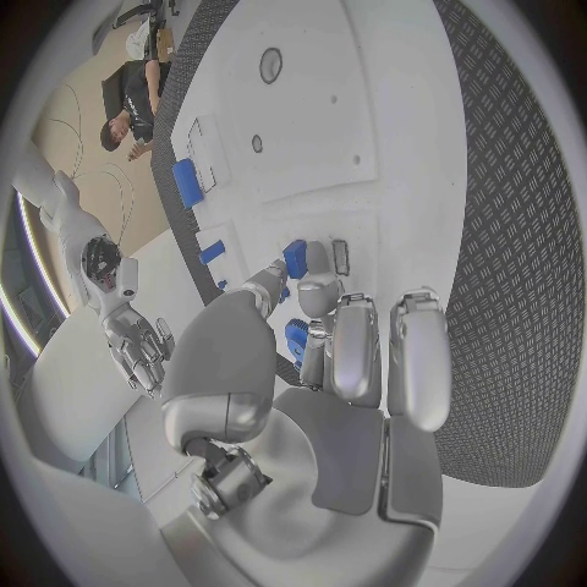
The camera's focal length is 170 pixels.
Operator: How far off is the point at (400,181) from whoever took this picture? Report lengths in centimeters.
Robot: Approximately 7.3 centimeters.
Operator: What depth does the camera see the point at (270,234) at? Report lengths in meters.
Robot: It's 0.156 meters away.
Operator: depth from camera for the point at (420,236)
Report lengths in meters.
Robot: Around 0.079 meters.
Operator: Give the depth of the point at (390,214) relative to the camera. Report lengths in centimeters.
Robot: 8.6 centimeters from the camera.
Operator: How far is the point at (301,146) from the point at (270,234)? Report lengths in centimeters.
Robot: They're about 7.6 centimeters apart.
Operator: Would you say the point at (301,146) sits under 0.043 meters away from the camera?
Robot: no
